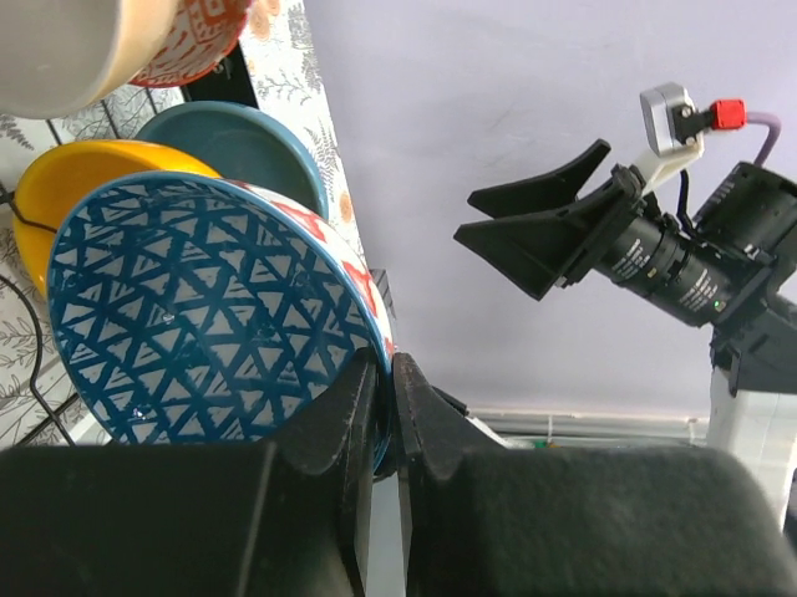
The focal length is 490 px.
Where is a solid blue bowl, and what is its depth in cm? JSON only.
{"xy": [233, 137], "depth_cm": 25.7}
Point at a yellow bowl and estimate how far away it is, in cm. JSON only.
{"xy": [72, 168], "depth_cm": 19.2}
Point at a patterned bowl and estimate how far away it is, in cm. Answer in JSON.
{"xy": [212, 305], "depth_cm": 17.9}
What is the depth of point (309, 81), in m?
0.529
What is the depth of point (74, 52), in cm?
15.5
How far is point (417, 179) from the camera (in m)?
0.642
